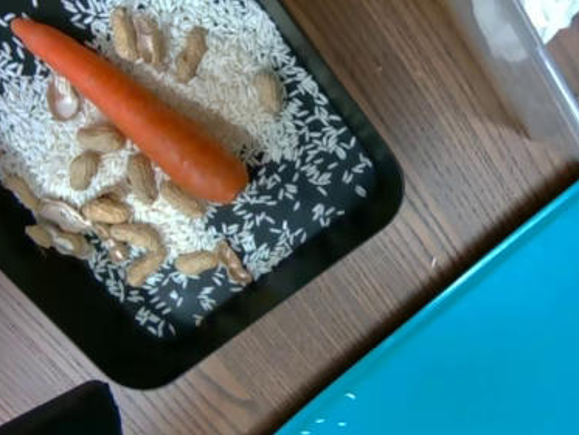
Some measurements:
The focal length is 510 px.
Where in the image can you see a carrot? -> (x=132, y=106)
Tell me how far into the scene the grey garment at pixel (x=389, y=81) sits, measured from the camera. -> no grey garment in view
How far is the spot at (x=311, y=277) to the spot at (x=502, y=114)? -> 139 millimeters
